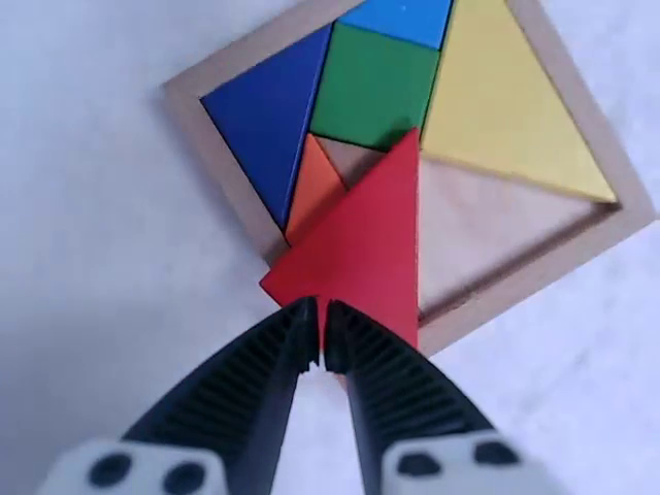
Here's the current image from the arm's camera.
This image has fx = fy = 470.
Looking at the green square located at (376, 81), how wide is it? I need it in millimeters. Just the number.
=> 36
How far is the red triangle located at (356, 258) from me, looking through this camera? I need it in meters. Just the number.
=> 0.149
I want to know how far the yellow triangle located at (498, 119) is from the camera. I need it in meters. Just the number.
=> 0.157
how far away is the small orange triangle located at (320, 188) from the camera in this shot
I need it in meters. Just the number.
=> 0.153
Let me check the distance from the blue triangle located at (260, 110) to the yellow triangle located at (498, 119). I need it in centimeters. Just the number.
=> 7.9
